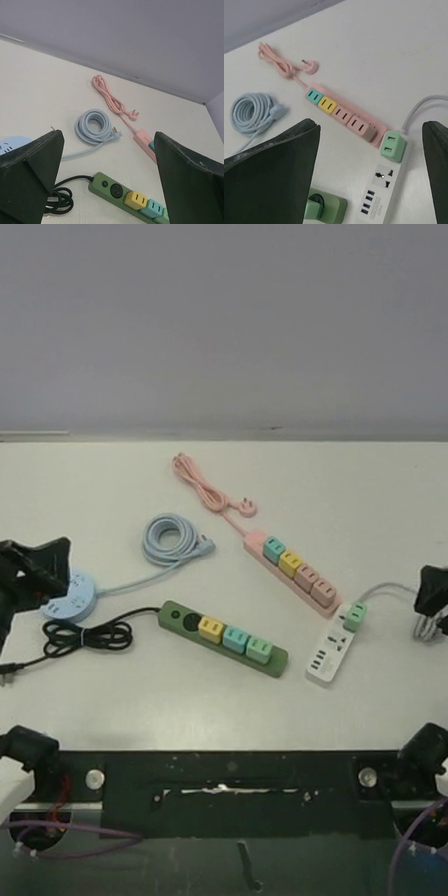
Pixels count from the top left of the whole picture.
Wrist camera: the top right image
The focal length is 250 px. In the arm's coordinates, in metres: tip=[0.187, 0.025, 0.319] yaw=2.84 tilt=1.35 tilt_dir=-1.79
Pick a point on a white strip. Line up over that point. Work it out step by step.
White strip: pixel (385, 189)
Where the gripper would land: (440, 187)
Offset right in the picture ≈ -0.086 m
Offset up in the picture ≈ -0.004 m
Picture right, in the arm's axes = (cos(yaw), sin(yaw)) = (cos(2.84), sin(2.84)) = (-0.955, 0.297)
Picture up, in the arm's axes = (-sin(yaw), cos(yaw)) = (-0.297, -0.955)
Move = offset right × picture right + offset up × picture up = -0.086 × (-0.955, 0.297) + (-0.004) × (-0.297, -0.955) = (0.083, -0.022) m
Target = tip + move = (0.187, 0.025) + (0.083, -0.022) = (0.270, 0.003) m
Length of the move = √(0.083² + (-0.022)²) = 0.086 m
Lined up before moving (within 0.02 m)? 0.086 ≥ 0.02, so no
